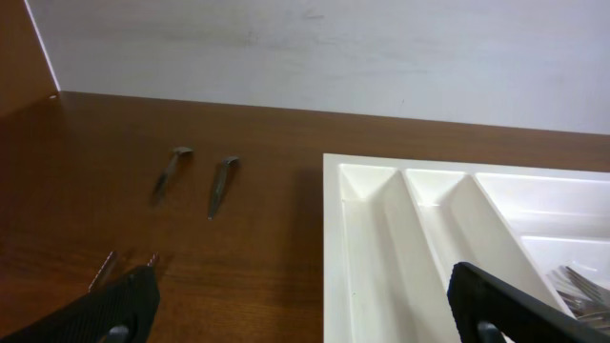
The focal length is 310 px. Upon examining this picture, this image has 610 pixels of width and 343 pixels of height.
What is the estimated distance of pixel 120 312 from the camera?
0.077 metres

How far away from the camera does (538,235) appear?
345 mm

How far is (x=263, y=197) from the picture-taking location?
0.383 metres

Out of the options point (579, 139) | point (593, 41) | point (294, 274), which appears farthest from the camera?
point (579, 139)

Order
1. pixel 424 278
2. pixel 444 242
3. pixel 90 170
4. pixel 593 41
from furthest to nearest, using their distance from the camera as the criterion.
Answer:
pixel 593 41 > pixel 90 170 > pixel 444 242 > pixel 424 278

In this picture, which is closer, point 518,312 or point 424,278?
point 518,312

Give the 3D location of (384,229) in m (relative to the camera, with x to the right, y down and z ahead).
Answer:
(0.087, 0.063, 0.344)

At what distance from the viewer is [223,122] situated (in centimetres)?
55.5

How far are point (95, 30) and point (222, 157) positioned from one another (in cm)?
38.3

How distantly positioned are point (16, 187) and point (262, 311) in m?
0.352

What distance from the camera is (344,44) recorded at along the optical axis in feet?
1.815

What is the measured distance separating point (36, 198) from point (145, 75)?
336mm

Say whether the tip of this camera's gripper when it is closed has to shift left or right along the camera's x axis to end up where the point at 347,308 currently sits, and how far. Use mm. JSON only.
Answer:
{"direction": "right", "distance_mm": 28}

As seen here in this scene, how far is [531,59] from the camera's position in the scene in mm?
540

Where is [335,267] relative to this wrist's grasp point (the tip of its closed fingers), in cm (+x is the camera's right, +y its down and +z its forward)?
(2.2, 3.7, 13.4)

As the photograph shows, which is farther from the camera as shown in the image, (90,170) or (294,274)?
(90,170)

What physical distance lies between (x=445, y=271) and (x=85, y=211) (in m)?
0.392

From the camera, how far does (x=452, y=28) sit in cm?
52.6

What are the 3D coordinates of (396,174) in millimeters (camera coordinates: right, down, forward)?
(104, 3, 355)

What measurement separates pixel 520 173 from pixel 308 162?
26.8 centimetres

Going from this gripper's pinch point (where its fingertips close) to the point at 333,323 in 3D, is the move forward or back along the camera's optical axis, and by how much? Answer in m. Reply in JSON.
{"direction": "forward", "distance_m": 0.097}

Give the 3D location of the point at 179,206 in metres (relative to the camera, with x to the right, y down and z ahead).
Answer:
(-0.148, 0.040, 0.362)

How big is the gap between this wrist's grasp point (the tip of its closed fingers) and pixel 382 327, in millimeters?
191

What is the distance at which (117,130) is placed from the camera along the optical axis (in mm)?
509

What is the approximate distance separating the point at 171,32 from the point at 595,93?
0.785 m

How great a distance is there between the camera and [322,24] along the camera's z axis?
1.769 feet

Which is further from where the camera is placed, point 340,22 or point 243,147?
point 340,22
